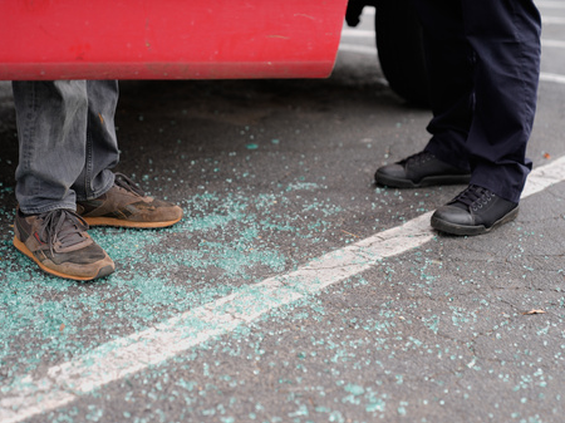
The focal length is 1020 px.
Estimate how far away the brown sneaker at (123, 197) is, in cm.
251.0
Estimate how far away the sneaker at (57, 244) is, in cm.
223.5
